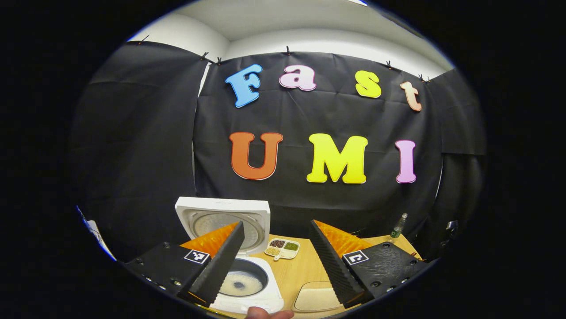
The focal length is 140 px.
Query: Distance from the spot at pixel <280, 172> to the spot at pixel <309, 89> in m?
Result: 0.575 m
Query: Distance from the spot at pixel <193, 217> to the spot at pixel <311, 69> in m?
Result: 0.991 m
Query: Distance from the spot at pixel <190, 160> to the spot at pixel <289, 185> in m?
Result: 0.632 m
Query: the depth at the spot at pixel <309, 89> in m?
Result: 0.712 m
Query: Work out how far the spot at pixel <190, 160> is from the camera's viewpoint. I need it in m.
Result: 0.746 m
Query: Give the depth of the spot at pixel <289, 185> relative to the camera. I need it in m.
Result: 0.769 m
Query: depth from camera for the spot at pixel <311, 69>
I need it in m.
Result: 0.692 m
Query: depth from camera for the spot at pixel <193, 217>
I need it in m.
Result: 0.262 m
